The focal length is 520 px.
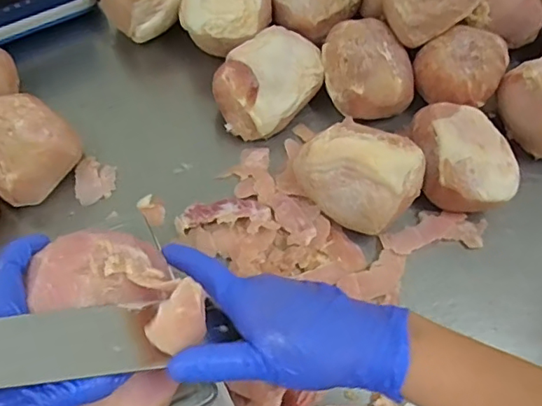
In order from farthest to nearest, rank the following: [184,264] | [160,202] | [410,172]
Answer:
[160,202] > [410,172] > [184,264]

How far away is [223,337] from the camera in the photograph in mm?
341

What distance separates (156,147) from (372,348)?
1.455 feet

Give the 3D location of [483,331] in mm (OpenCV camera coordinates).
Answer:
(231, 140, 572)

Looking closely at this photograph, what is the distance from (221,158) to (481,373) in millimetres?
432

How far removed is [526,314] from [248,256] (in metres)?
0.31

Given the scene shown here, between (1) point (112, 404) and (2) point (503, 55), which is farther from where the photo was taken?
(2) point (503, 55)

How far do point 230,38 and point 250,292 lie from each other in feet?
1.41

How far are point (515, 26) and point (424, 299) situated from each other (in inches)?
16.89

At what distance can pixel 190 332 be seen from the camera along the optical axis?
308mm

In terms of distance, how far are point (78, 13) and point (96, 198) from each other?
309 millimetres

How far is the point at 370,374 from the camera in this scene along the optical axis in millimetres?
306

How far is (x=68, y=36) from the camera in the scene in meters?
0.74

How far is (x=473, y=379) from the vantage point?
301mm

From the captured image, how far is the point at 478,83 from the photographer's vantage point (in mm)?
652

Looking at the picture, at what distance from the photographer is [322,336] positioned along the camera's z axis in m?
0.31

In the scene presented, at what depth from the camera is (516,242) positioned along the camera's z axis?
620 millimetres

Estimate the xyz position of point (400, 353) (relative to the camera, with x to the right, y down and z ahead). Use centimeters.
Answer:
(7.5, 8.7, 30.3)

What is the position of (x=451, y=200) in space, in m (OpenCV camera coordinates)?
(0.206, -0.003, 0.599)

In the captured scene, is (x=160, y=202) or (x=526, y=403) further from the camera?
(x=160, y=202)

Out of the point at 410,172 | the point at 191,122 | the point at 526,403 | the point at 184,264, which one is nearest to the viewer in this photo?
the point at 526,403

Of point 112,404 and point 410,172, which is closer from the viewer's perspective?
point 112,404

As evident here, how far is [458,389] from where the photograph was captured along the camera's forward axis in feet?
0.99
